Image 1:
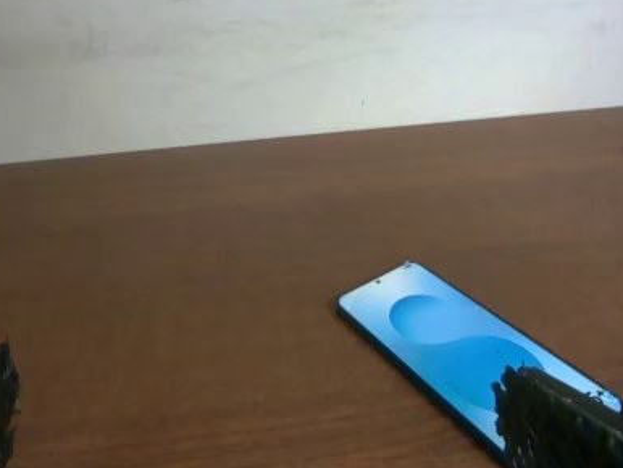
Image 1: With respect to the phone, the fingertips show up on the left side of the frame.
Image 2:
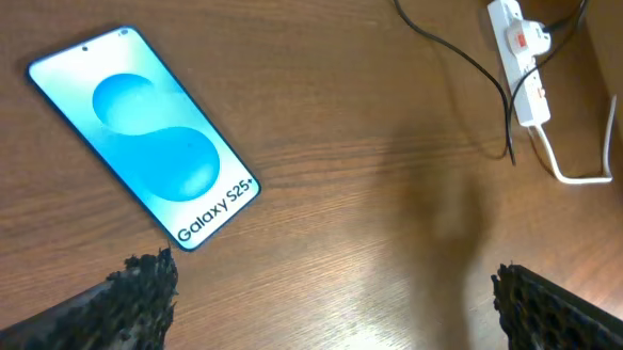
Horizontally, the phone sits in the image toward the left.
